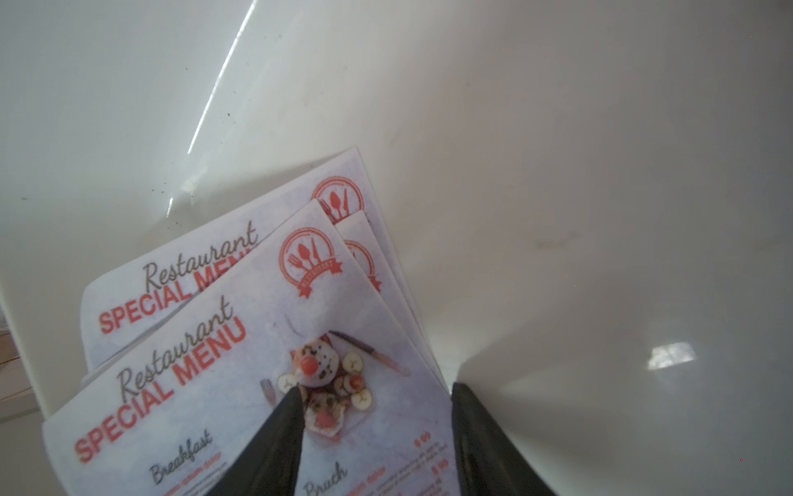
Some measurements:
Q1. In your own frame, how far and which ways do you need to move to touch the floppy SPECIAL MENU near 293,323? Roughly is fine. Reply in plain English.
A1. Approximately 0.03 m left, 0.02 m up and 0.01 m forward.

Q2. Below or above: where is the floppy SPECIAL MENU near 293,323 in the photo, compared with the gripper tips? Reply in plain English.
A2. In the photo, the floppy SPECIAL MENU near 293,323 is above the gripper tips.

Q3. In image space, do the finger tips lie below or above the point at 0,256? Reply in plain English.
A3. In the picture, the finger tips are below the point at 0,256.

